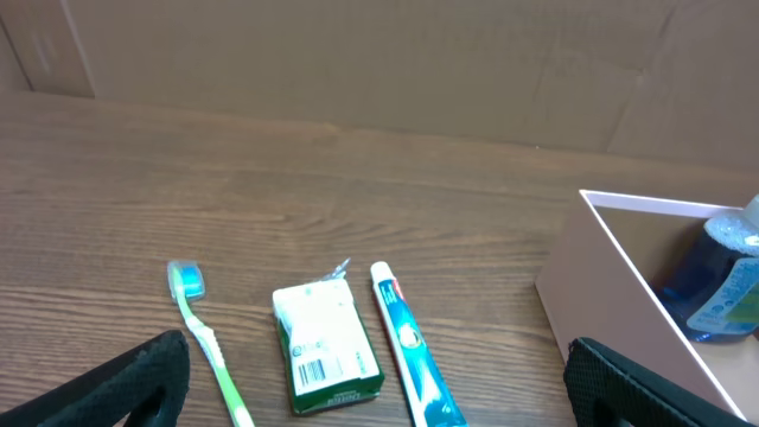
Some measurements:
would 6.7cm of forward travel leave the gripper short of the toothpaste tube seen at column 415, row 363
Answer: yes
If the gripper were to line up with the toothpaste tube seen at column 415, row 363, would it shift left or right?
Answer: right
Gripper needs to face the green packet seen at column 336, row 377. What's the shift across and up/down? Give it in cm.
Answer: 2.6cm left, 11.5cm down
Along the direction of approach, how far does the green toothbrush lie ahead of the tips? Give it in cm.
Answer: approximately 17.8cm
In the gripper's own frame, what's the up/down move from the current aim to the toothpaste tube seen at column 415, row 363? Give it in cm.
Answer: 12.9cm down
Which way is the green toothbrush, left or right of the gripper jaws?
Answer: left
